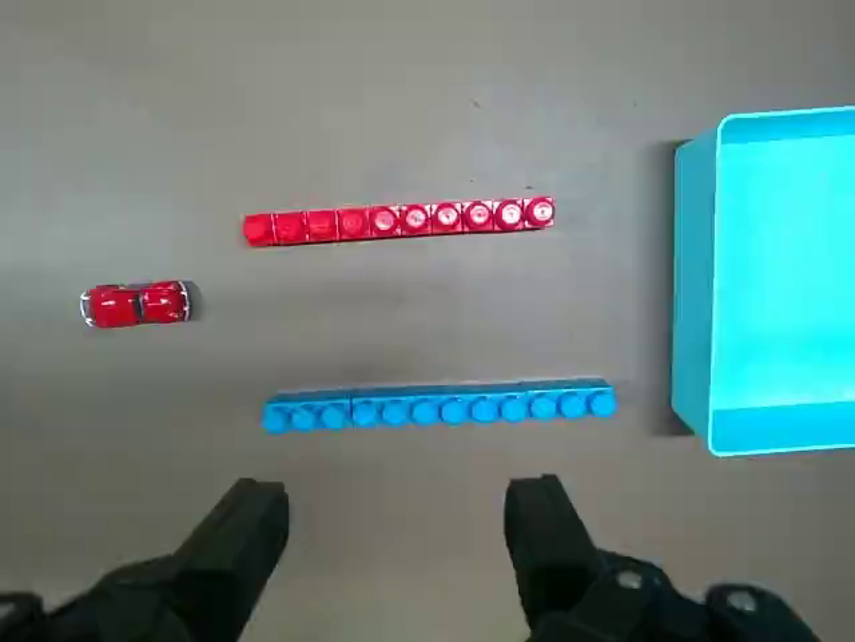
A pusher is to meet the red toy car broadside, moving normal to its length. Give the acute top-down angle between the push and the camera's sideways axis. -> 87°
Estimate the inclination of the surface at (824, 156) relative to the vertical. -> 89°
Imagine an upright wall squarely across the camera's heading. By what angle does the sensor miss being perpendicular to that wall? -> 9°
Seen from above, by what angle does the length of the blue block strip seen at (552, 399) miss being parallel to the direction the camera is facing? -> 87°
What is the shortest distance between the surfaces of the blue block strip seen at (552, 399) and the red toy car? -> 125 millimeters
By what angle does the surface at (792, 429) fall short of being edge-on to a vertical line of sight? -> 4°
